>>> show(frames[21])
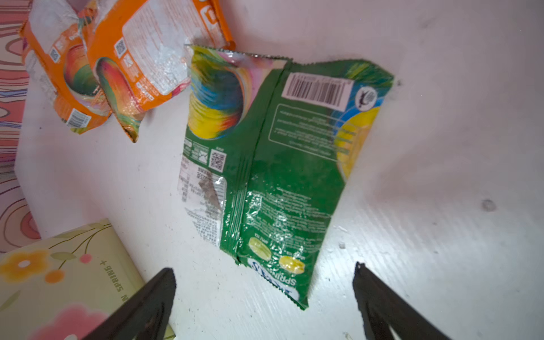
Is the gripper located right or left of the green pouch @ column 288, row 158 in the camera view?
left
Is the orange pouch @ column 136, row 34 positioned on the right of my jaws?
nope
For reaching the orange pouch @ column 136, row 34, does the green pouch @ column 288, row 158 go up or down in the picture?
up
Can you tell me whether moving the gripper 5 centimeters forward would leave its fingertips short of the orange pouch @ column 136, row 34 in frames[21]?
yep
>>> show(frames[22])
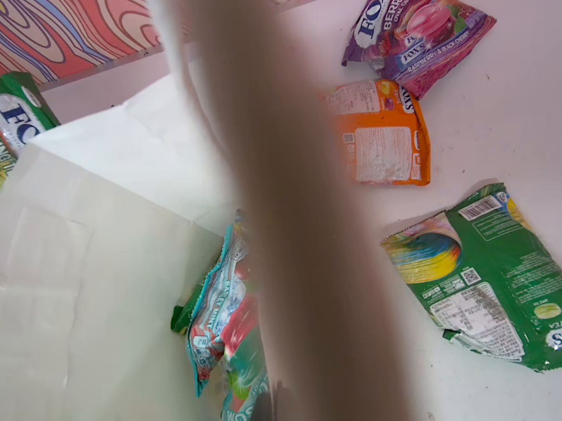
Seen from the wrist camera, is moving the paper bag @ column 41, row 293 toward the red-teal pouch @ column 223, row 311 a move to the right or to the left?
right
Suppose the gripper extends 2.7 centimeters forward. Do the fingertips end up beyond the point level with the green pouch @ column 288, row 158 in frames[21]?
nope
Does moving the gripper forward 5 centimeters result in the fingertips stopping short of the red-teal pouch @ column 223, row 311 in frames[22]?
yep
